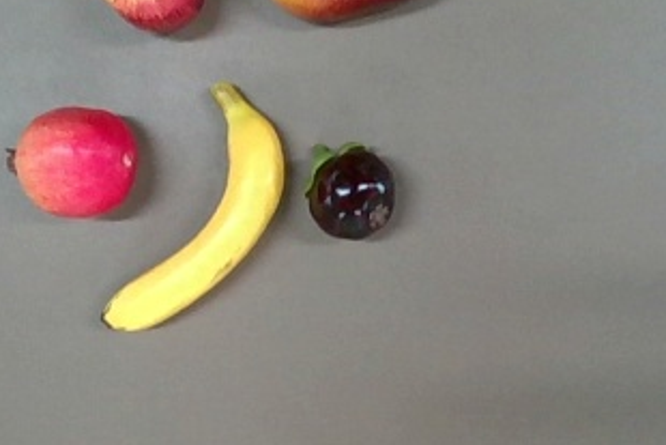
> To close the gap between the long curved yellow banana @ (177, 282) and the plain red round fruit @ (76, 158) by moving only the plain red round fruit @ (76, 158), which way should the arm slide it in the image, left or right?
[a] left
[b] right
b
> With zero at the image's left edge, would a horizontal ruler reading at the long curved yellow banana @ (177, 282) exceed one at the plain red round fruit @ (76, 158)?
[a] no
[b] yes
b
